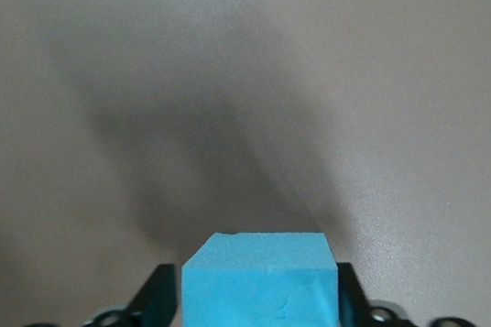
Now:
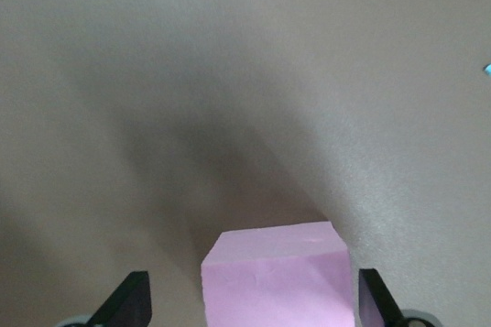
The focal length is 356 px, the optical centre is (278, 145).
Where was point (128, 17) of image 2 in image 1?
[308, 226]
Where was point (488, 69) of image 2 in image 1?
out of view
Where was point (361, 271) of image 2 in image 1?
on the gripper
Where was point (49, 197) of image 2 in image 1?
out of view
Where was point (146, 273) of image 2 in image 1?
on the gripper
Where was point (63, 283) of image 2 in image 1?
out of view
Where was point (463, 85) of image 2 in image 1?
out of view
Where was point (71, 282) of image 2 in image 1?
out of view
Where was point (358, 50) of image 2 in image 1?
out of view
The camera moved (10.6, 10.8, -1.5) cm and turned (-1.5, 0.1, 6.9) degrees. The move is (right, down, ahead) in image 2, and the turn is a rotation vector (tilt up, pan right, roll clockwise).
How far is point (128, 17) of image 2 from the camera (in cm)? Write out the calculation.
Same point in image 1: (308, 226)
Lens distortion: small
Without the rotation = (308, 226) rotated by (1.5, -0.1, -6.9) degrees = (316, 212)
Shift in y = 212 - 17 = 195 px
Pixels from centre = 212 - 145 = 67 px
Depth = (focal length * move down - pixels from centre * move ahead) / shift = (356 * 10.8 - 67 * (-1.5)) / 195 = (3844.8 - (-100.5)) / 195 = 3945.3 / 195 = 20.2 cm
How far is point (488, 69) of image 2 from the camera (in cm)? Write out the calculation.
Same point in image 1: out of view, so can't triangulate
Estimated depth: about 19.7 cm
